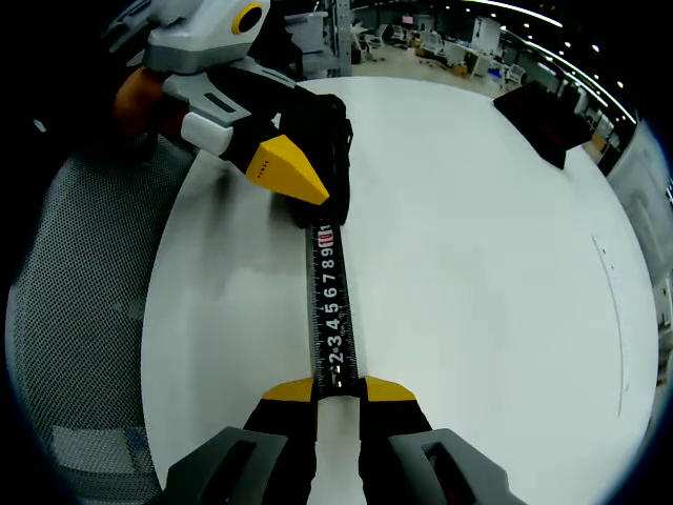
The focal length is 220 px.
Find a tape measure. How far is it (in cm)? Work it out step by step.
Location: (332, 341)
Opposite edges: (309, 307), (348, 303)
Apparent span = √((348 - 309)² + (307 - 303)²) = 39 px
Real span ≈ 2.2 cm
Depth = focal length · real span / apparent span = 220 · 2.2 / 39 = 12.4 cm
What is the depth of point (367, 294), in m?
0.151
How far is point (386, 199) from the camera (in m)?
0.190
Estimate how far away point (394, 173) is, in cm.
20.5
